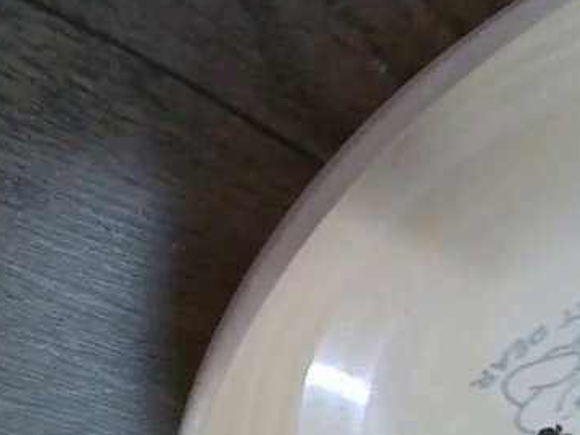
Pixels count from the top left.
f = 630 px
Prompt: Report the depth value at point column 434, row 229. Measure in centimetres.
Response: about 11.7 centimetres

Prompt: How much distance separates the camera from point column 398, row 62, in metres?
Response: about 0.106 metres

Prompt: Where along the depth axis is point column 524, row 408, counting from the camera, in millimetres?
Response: about 146 millimetres

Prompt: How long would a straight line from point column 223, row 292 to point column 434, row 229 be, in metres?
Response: about 0.040 metres

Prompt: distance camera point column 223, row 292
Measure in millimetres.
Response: about 114 millimetres

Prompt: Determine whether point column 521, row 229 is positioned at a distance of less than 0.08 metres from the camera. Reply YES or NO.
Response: NO

